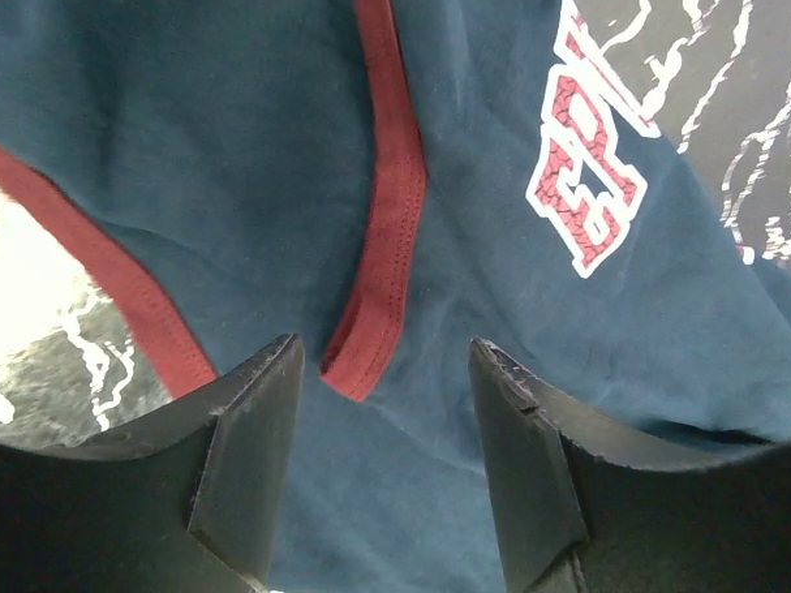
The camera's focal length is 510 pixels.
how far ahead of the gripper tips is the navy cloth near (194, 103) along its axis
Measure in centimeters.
Ignoring sideways offset, the navy cloth near (194, 103) is ahead of the fingertips along the gripper's axis by 6.2 centimeters.
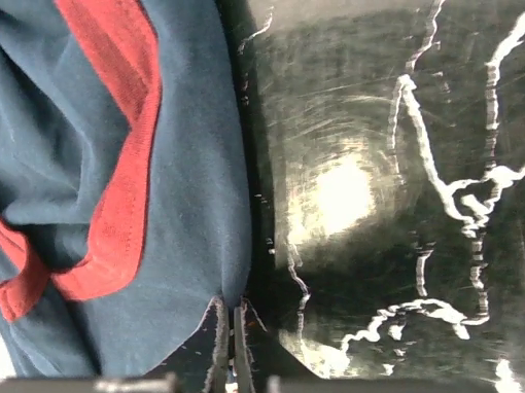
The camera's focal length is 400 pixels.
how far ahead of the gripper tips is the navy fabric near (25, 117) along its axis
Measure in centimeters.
Ignoring sideways offset, the navy fabric near (25, 117) is ahead of the fingertips along the gripper's axis by 7.9 centimeters.
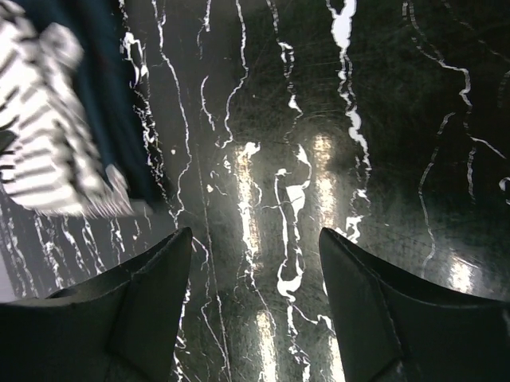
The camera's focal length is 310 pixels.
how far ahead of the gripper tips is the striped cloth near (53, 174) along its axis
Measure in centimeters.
Ignoring sideways offset, the striped cloth near (53, 174) is ahead of the fingertips along the gripper's axis by 12.3 centimeters.
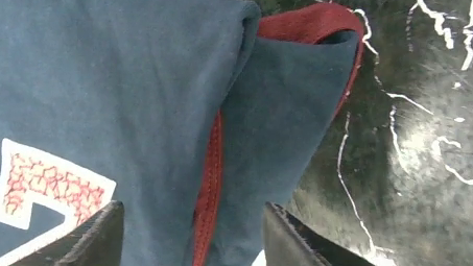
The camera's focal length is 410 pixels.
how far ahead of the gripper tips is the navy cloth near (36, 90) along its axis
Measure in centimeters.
Ignoring sideways offset, the navy cloth near (36, 90) is ahead of the fingertips along the gripper's axis by 4.8 centimeters.
